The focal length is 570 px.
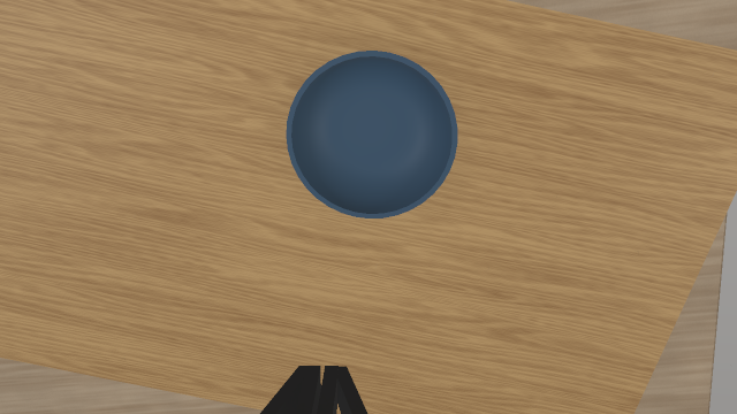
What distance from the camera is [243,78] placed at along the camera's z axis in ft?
1.10

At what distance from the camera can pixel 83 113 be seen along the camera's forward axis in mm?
347

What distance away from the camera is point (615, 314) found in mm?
376

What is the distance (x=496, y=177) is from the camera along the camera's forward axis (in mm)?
347

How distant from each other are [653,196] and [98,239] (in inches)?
13.88

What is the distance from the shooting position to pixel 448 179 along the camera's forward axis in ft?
1.15

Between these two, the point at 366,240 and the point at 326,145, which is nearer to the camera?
the point at 326,145

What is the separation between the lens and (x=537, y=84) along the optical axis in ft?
1.07

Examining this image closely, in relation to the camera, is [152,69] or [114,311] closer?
[152,69]

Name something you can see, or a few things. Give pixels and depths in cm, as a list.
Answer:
- bowl (372, 135): 33.8 cm

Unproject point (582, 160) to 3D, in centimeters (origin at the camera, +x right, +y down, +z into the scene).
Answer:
(12.7, -2.8, 34.1)

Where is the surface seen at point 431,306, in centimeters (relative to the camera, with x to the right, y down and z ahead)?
(4.2, 6.6, 38.1)

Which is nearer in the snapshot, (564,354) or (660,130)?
(660,130)

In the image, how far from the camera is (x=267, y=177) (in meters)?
0.35

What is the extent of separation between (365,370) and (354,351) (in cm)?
1.8

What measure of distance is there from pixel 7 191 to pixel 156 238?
3.87 inches

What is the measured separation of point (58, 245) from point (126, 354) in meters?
0.09

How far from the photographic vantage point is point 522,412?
407 millimetres
